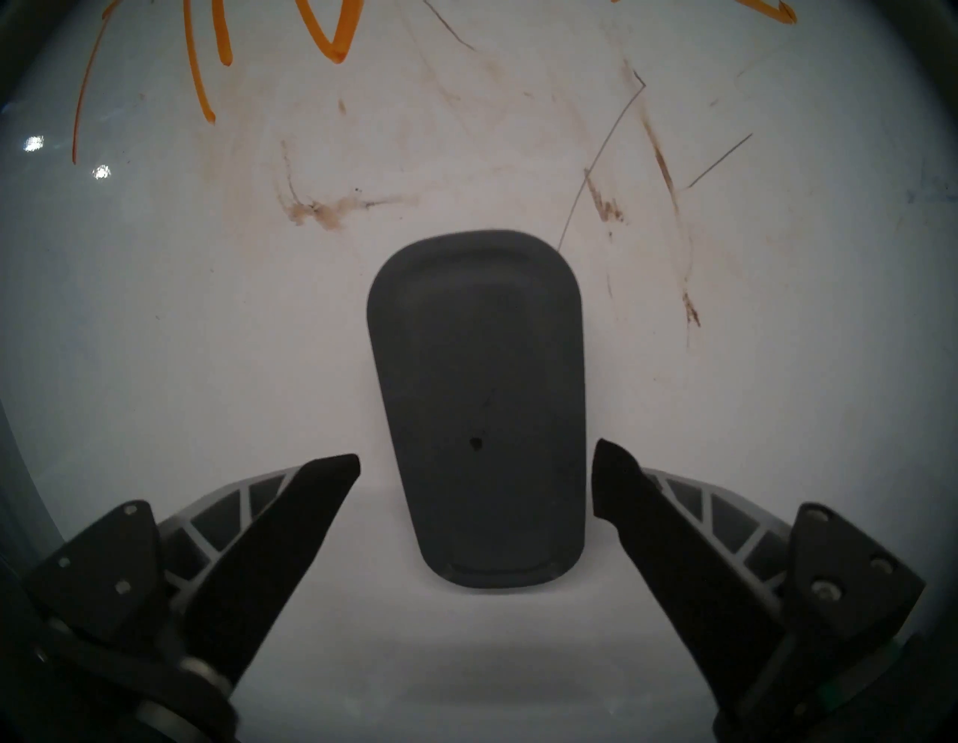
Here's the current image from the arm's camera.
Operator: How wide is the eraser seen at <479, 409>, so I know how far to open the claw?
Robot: Around 5.9 centimeters
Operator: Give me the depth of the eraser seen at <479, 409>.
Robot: Around 10.4 centimeters
